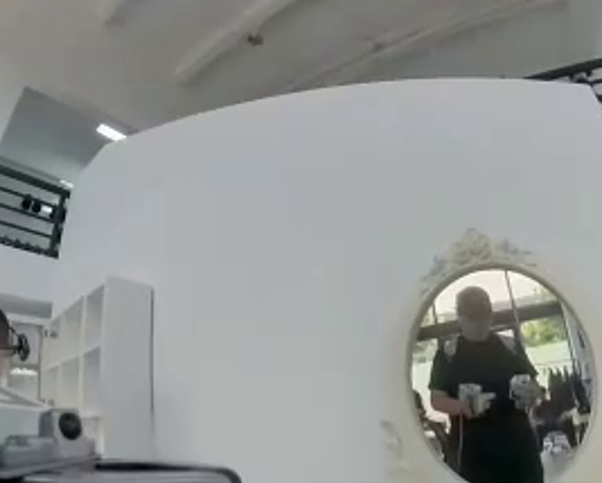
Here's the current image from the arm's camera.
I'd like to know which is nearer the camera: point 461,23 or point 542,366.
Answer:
point 542,366
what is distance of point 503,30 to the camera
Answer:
Somewhere near 13.2 feet.
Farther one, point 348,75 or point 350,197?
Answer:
I'd go with point 348,75.
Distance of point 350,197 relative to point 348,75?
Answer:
Straight line: 14.4 feet.
